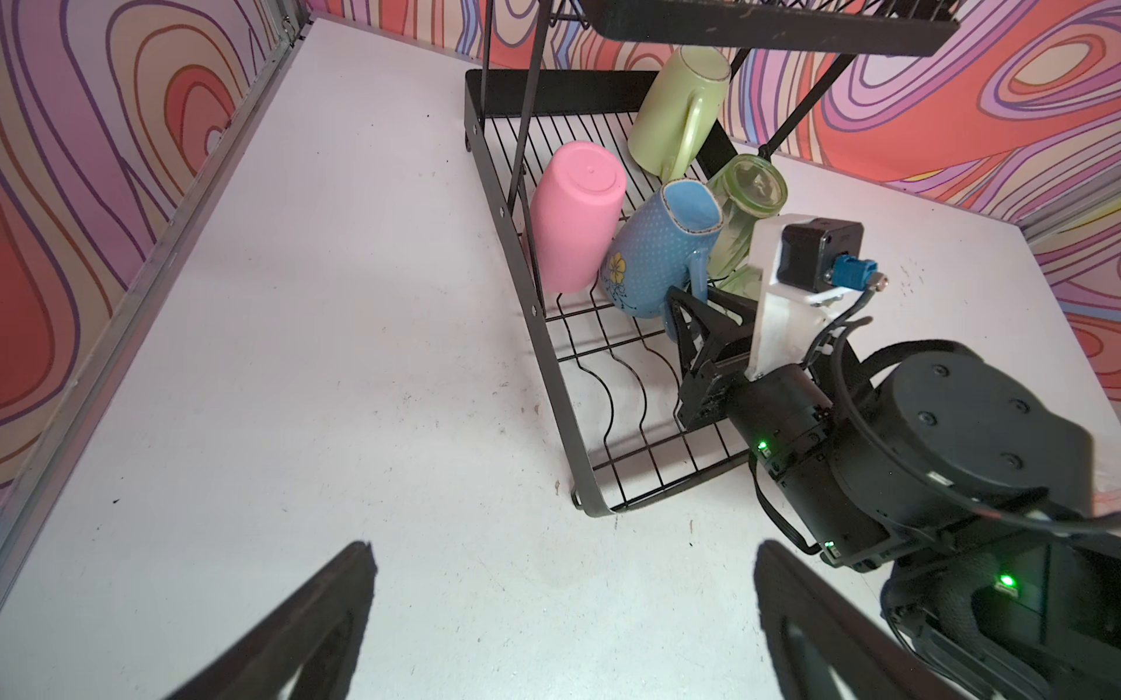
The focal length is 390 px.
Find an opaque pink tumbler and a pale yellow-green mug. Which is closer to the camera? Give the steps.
Opaque pink tumbler: at (581, 191), depth ≈ 28.2 cm
Pale yellow-green mug: at (686, 93), depth ≈ 38.4 cm
Compare the depths: 28.2 < 38.4
Answer: opaque pink tumbler
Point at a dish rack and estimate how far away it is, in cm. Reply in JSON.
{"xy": [605, 353], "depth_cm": 36.0}
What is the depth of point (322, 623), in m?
0.07
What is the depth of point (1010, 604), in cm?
17.0
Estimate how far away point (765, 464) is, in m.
0.25
